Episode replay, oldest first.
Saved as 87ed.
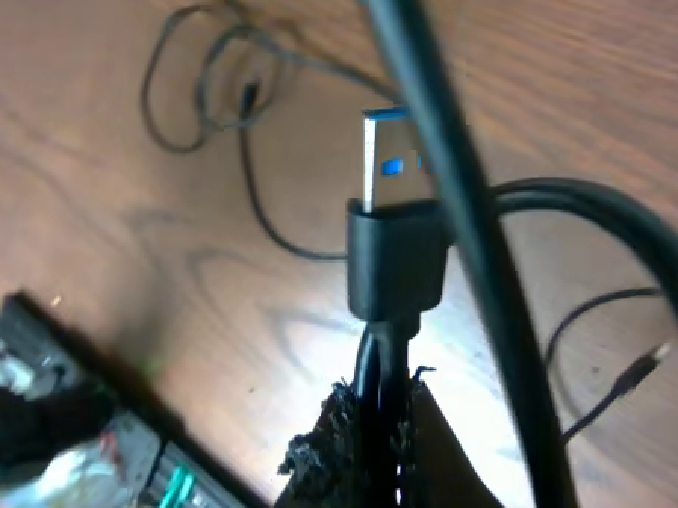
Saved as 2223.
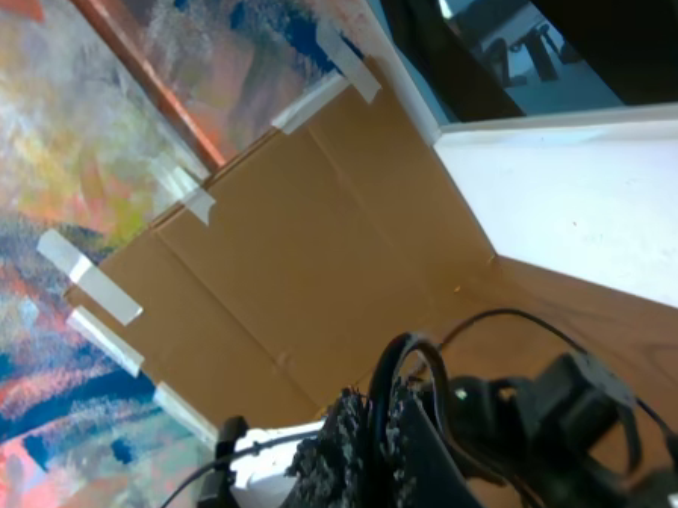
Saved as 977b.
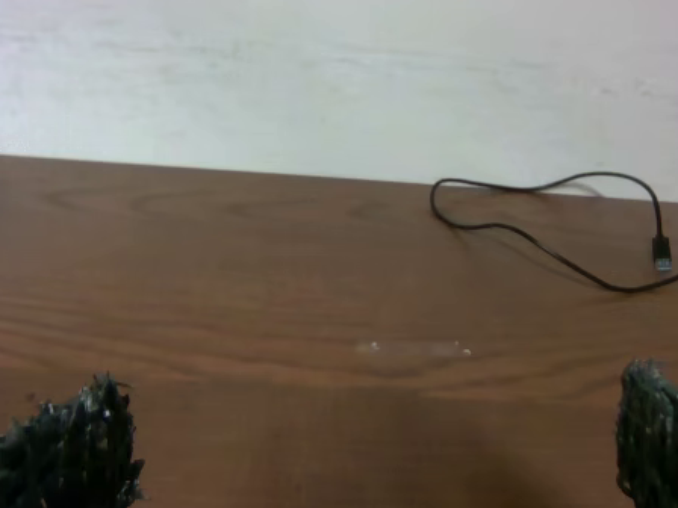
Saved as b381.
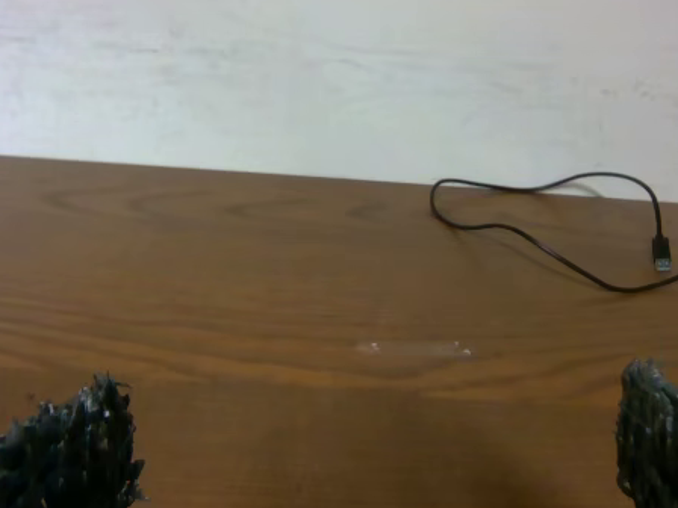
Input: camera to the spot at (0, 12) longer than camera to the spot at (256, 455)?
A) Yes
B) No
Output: A) Yes
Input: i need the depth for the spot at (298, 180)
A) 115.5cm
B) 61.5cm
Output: B) 61.5cm
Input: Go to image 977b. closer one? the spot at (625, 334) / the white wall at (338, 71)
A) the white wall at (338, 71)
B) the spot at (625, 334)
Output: B) the spot at (625, 334)
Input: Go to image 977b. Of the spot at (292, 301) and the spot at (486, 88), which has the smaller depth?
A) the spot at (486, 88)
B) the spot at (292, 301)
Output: B) the spot at (292, 301)
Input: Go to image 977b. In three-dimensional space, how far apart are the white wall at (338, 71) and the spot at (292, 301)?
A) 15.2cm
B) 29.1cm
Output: B) 29.1cm
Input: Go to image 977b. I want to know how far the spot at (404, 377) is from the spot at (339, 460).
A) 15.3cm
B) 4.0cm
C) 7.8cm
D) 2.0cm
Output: C) 7.8cm
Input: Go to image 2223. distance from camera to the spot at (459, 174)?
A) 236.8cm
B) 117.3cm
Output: B) 117.3cm
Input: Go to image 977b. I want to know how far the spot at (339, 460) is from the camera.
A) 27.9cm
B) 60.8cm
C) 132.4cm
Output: A) 27.9cm
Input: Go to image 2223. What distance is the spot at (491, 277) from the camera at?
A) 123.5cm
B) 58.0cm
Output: A) 123.5cm
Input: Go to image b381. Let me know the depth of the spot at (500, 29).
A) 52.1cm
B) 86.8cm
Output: A) 52.1cm
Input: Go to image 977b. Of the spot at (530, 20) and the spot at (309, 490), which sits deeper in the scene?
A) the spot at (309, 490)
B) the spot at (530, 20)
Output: B) the spot at (530, 20)
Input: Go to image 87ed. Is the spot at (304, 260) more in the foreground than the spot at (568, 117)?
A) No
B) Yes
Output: A) No
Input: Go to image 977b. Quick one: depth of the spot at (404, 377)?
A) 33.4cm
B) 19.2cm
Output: A) 33.4cm
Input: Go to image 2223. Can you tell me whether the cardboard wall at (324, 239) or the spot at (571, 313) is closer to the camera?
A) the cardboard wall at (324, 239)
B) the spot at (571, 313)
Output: B) the spot at (571, 313)
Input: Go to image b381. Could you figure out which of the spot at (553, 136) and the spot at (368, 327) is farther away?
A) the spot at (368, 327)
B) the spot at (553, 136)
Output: B) the spot at (553, 136)
